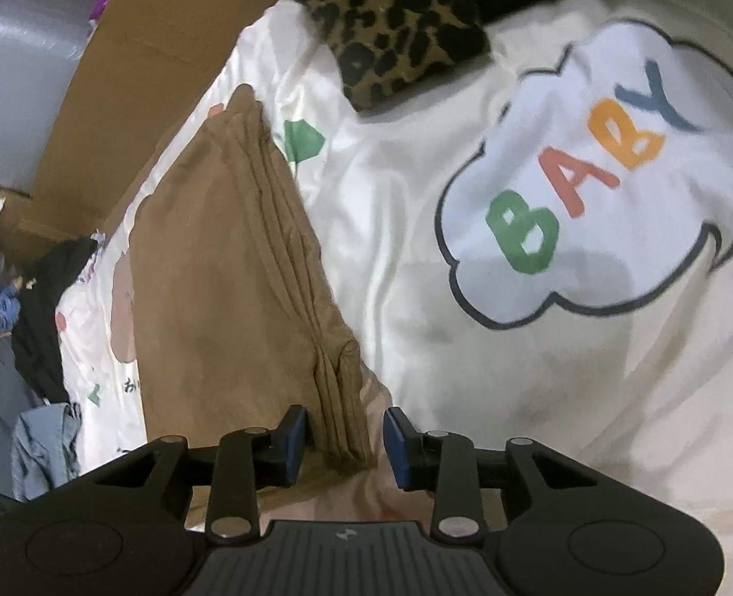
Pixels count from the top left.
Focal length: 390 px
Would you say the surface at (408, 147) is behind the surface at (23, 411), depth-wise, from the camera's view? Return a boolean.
False

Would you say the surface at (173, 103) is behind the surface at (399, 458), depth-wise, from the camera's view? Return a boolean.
True

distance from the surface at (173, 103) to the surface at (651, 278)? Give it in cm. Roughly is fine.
Around 68 centimetres.

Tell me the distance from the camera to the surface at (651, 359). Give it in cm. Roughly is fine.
Around 11 centimetres.

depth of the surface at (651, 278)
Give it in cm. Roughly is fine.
Around 11 centimetres.

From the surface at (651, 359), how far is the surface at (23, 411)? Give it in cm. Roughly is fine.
Around 109 centimetres.

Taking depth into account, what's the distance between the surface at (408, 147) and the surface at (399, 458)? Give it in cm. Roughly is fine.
Around 16 centimetres.

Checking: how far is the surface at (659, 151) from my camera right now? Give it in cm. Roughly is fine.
Around 12 centimetres.

